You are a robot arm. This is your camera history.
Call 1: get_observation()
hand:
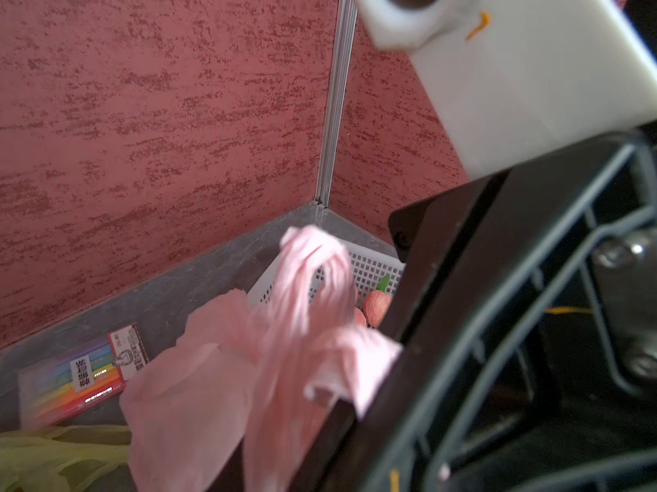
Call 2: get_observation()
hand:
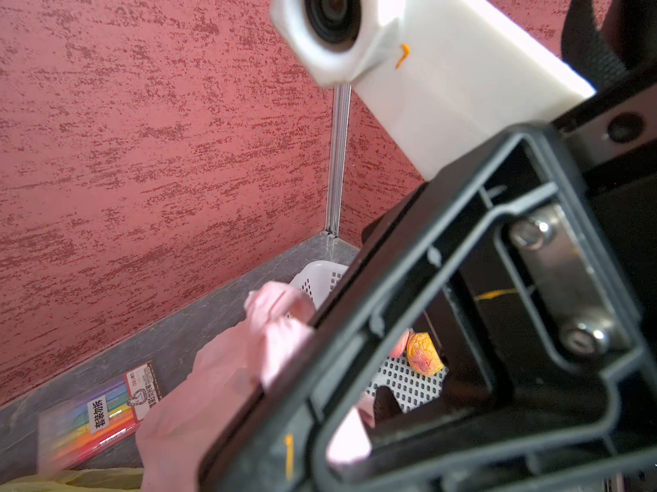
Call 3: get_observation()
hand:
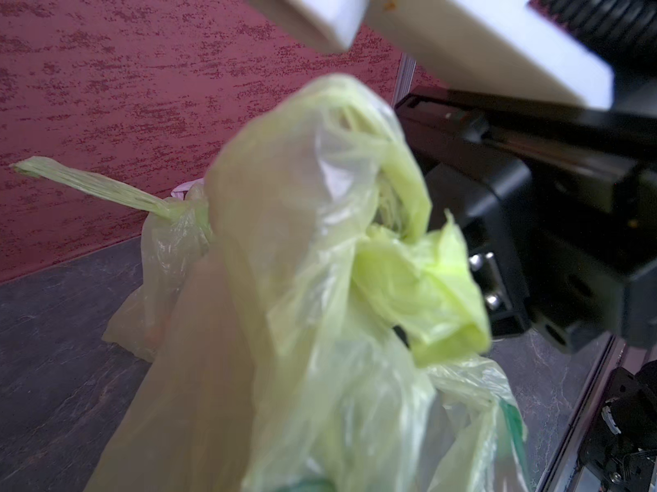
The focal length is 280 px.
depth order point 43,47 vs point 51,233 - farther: point 51,233
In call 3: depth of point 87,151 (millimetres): 465
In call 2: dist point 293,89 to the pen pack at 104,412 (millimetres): 635
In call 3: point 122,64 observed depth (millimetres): 427
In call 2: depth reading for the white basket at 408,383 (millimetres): 466
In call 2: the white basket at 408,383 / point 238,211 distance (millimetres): 471
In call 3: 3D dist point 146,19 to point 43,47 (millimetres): 132
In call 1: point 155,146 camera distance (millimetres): 459
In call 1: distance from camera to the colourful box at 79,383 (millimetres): 379
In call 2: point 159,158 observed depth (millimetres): 461
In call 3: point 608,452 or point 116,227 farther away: point 116,227
